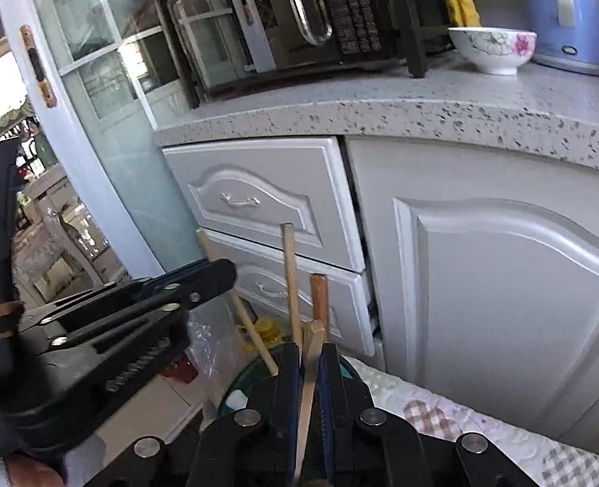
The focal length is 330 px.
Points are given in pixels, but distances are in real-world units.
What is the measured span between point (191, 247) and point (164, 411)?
60.4 centimetres

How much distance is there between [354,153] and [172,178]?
526mm

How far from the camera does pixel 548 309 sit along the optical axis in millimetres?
315

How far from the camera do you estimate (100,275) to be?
1.639 metres

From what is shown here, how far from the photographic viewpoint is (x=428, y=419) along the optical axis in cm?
27.5

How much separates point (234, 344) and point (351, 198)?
41.6cm

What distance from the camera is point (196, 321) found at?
64.5cm

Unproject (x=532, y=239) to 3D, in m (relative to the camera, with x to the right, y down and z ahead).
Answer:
(0.252, -0.010, 0.288)

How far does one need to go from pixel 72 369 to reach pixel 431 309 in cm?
48.2

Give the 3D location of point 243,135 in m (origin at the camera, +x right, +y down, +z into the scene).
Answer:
(-0.083, -0.161, 0.463)

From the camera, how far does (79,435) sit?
2.78 inches

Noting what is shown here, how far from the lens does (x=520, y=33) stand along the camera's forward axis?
0.257m

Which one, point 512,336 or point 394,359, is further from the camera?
point 394,359

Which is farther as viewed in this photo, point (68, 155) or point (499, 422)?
point (68, 155)

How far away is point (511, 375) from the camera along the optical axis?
422mm

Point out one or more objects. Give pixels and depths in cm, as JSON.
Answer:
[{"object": "flat pale wooden stick", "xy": [308, 403], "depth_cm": 10.9}, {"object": "quilted cloth", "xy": [511, 434], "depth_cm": 22.9}]

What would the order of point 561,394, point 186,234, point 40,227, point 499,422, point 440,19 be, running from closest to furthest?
point 499,422, point 561,394, point 440,19, point 186,234, point 40,227

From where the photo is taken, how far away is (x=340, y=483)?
60mm
